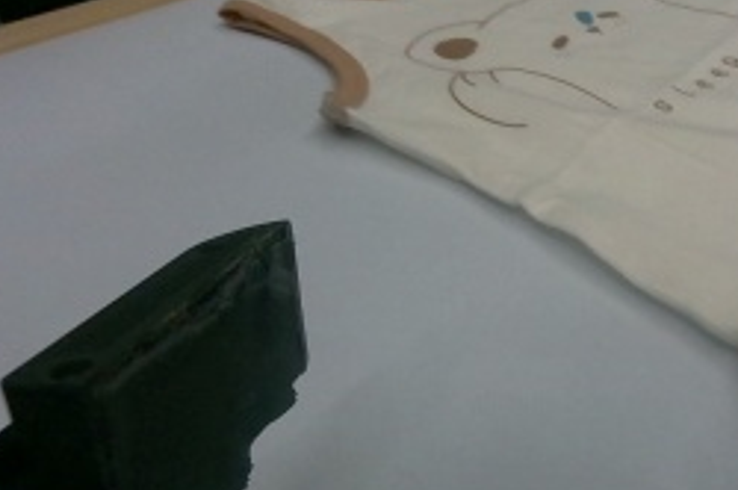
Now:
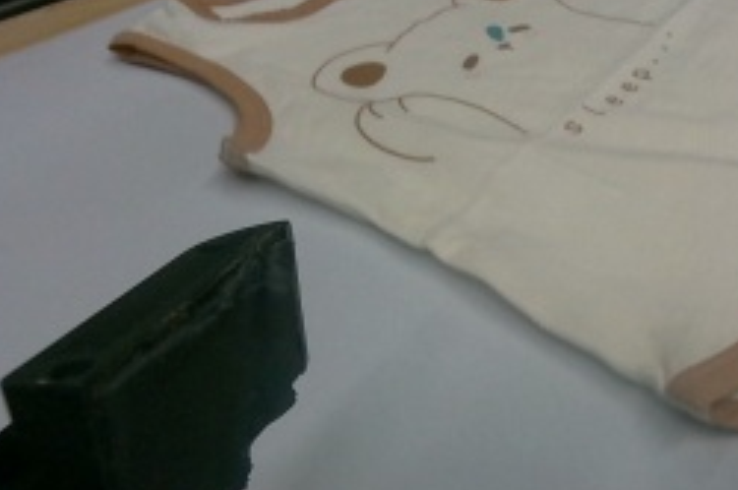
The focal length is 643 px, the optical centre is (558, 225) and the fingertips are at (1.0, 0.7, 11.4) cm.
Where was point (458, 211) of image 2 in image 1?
[550, 174]
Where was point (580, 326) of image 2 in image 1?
[673, 287]
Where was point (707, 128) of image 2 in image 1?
out of view
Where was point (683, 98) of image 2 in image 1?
out of view
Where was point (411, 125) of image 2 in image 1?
[503, 95]
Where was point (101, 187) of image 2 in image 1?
[207, 134]
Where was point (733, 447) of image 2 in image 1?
out of view
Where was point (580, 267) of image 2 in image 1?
[672, 232]
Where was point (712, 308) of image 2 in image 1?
out of view
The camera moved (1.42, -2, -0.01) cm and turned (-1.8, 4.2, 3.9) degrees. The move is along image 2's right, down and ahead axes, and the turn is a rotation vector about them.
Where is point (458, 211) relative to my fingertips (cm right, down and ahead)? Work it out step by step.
Same point in image 1: (550, 174)
Lens distortion: small
Corrected for the turn = (550, 174) rotated by (1.8, -4.2, -3.9) degrees = (498, 156)
Disparity in y = 156 - 211 = -55 px
Pixels from centre = 156 - 225 = -69 px
Depth = (focal length * move down - pixels from centre * move ahead) / disparity = (643 * (-2) - (-69) * (-0.01)) / (-55) = (-1286 - 0.69) / (-55) = -1286.69 / (-55) = 23.4 cm
Right of the camera = (x - centre x) * depth / focal length = (458 - 558) * 23.4 / 643 = -3.6 cm
Down from the camera = (y - centre y) * depth / focal length = (211 - 225) * 23.4 / 643 = -0.5 cm
From the fingertips = (right, down, depth) - fingertips = (-3.6, -0.5, 23.4) - (1.0, 0.7, 11.4) = (-4.6, -1.2, 12.0) cm
Is that point where the fingertips would close? no
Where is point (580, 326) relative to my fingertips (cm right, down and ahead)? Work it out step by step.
Same point in image 1: (673, 287)
Lens distortion: small
Corrected for the turn = (673, 287) rotated by (1.8, -4.2, -3.9) degrees = (628, 260)
Disparity in y = 260 - 326 = -66 px
Pixels from centre = 260 - 225 = 35 px
Depth = (focal length * move down - pixels from centre * move ahead) / disparity = (643 * (-2) - 35 * (-0.01)) / (-66) = (-1286 - (-0.35)) / (-66) = -1285.65 / (-66) = 19.5 cm
Right of the camera = (x - centre x) * depth / focal length = (580 - 558) * 19.5 / 643 = 0.7 cm
Down from the camera = (y - centre y) * depth / focal length = (326 - 225) * 19.5 / 643 = 3.1 cm
From the fingertips = (right, down, depth) - fingertips = (0.7, 3.1, 19.5) - (1.0, 0.7, 11.4) = (-0.3, 2.4, 8.1) cm
Is that point where the fingertips would close? no
